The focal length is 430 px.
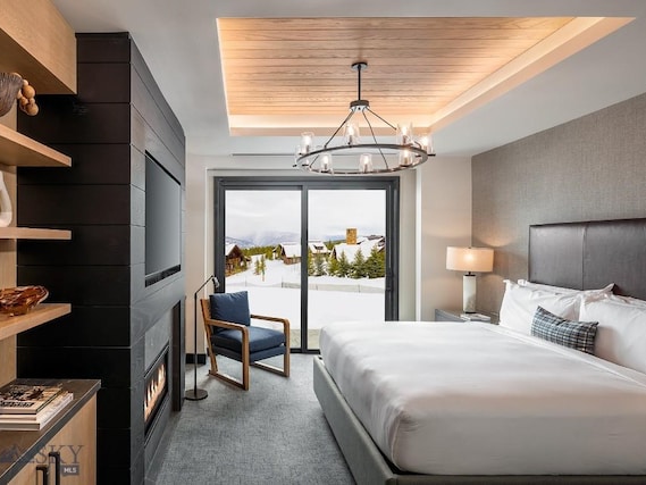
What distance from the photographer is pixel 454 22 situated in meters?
2.34

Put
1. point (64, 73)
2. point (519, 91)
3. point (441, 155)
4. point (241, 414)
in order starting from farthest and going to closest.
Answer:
point (441, 155) → point (241, 414) → point (519, 91) → point (64, 73)

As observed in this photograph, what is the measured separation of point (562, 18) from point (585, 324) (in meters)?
1.77

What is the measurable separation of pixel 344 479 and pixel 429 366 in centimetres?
85

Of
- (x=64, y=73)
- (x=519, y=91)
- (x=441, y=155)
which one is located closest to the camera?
(x=64, y=73)

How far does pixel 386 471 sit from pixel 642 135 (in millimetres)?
2651

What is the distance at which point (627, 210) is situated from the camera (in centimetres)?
294

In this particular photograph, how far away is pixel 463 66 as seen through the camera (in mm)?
2970

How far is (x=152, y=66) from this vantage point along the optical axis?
7.63 ft

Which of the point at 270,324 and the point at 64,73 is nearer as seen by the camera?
the point at 64,73

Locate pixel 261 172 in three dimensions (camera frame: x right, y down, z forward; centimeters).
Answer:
(-73, -84, 506)

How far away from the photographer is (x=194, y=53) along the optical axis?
220cm

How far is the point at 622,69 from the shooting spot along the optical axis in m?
2.44

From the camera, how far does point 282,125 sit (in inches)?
159

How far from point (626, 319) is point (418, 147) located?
1.57 meters

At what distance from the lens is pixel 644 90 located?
2.76 m

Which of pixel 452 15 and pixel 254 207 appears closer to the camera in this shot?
pixel 452 15

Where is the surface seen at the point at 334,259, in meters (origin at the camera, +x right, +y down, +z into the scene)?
(0.14, 0.21, 5.27)

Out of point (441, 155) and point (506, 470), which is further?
point (441, 155)

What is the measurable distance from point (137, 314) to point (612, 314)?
267 centimetres

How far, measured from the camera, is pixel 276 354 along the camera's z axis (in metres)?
4.26

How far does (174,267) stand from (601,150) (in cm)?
329

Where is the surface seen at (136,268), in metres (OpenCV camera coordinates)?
(-0.90, 0.13, 2.03)
